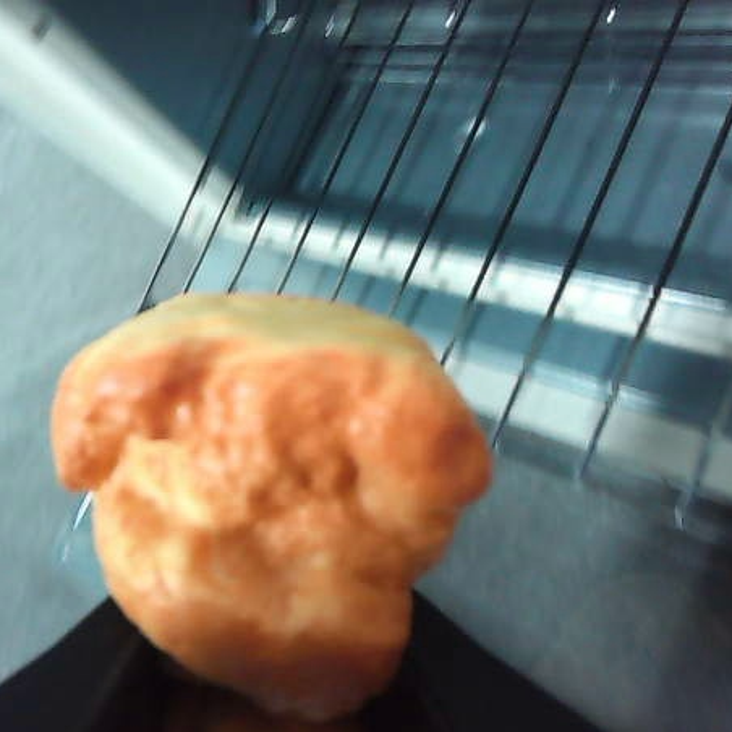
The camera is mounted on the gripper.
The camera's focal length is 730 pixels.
Width of the bread at (271,486) please. Report lengths in cm. Roughly is fine.
Answer: The bread at (271,486) has a width of 5 cm.
